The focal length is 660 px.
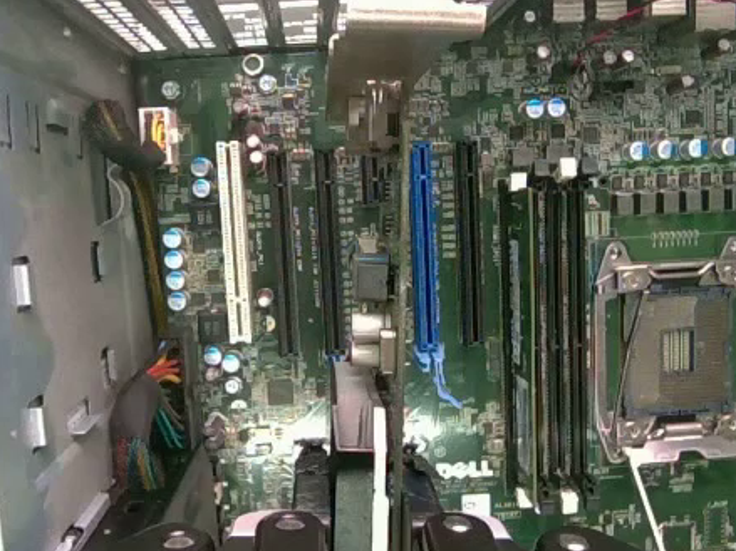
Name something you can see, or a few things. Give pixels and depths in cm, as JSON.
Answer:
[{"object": "gpu", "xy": [376, 473], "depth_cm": 12.9}, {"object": "empty processor socket", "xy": [681, 347], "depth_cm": 31.7}]

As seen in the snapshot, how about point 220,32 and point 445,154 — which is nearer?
point 220,32

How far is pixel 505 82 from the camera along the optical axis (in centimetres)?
29.7

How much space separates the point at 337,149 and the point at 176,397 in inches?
5.15

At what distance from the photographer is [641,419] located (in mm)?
318

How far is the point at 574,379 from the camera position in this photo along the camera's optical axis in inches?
12.29

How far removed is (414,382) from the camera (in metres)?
0.306

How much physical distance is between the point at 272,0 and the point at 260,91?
0.067 metres

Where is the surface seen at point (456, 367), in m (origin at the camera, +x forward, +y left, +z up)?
(0.308, -0.041, -0.043)

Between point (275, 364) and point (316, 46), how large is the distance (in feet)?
0.464

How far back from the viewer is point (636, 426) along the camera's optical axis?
31.8cm

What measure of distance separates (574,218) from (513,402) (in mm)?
89

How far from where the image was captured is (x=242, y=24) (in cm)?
24.8

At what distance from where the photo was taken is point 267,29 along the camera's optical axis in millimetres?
258

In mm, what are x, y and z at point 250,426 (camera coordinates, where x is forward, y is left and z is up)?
(301, 54, -69)

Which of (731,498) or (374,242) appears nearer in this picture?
(374,242)

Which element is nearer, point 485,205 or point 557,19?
point 557,19

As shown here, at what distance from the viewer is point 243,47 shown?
27.9 centimetres
